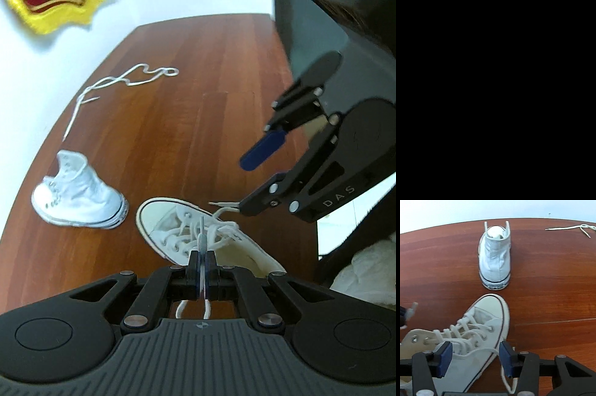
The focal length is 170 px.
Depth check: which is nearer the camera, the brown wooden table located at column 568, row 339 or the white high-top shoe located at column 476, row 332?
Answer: Looking at the brown wooden table located at column 568, row 339 and the white high-top shoe located at column 476, row 332, what sits nearer the lens is the white high-top shoe.
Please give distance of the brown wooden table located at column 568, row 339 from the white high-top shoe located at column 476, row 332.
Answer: The Euclidean distance from the brown wooden table located at column 568, row 339 to the white high-top shoe located at column 476, row 332 measures 7.3 inches.
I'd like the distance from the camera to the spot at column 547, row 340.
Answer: The z-distance from the camera to the spot at column 547, row 340 is 12.5 inches.
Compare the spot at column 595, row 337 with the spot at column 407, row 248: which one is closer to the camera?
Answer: When the spot at column 595, row 337 and the spot at column 407, row 248 are compared by distance to the camera, the closer is the spot at column 595, row 337.
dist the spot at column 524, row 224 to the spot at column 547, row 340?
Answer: The real-world distance between the spot at column 524, row 224 and the spot at column 547, row 340 is approximately 18.3 inches.
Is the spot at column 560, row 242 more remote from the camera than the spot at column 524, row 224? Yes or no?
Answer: no
